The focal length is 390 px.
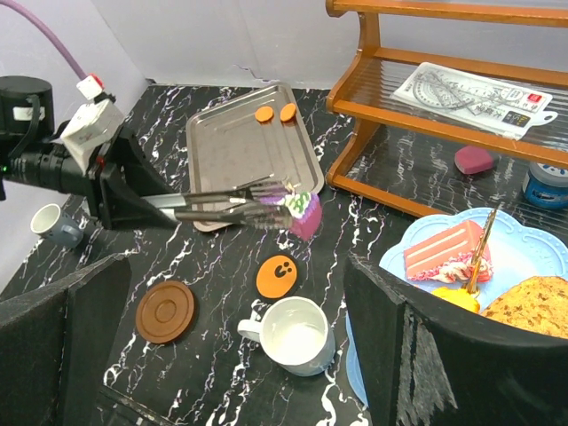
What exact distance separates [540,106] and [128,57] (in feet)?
3.167

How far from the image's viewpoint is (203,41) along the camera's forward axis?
89.2 centimetres

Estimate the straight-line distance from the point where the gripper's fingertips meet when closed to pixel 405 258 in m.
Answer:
0.265

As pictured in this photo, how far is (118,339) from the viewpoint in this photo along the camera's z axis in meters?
0.640

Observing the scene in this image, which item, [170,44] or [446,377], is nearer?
[446,377]

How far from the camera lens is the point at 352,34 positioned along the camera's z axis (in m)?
0.744

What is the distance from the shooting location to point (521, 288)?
310mm

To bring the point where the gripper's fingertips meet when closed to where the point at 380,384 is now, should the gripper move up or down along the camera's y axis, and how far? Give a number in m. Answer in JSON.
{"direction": "down", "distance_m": 0.029}

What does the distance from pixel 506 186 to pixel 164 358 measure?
59.8 cm

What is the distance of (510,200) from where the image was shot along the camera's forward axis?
601 mm

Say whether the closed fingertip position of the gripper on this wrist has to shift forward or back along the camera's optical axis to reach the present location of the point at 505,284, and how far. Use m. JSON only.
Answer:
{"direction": "forward", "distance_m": 0.185}

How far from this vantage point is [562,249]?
0.329 metres

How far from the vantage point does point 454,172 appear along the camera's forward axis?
2.143ft

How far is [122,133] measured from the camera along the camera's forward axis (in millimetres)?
424

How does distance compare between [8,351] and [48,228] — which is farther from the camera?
[48,228]

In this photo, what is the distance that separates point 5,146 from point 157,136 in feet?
1.805

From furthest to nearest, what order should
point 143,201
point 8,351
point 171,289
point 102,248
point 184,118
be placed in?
point 184,118 > point 102,248 > point 171,289 > point 143,201 > point 8,351

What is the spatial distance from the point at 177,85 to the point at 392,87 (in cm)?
64.6

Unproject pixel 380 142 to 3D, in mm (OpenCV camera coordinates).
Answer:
(176, -131, 730)

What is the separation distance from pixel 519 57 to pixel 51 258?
925 millimetres

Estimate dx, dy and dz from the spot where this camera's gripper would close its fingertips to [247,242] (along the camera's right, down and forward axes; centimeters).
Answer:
(-4.7, 3.4, 53.5)

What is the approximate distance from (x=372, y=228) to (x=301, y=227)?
0.232 meters

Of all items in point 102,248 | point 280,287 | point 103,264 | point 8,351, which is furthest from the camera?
point 102,248

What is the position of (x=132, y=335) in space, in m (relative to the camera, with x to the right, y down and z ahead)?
(-0.260, 0.211, 0.638)

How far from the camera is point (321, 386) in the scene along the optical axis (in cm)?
52.2

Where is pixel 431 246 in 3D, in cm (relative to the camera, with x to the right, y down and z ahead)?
(13.1, 3.0, 35.5)

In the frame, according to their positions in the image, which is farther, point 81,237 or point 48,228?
point 81,237
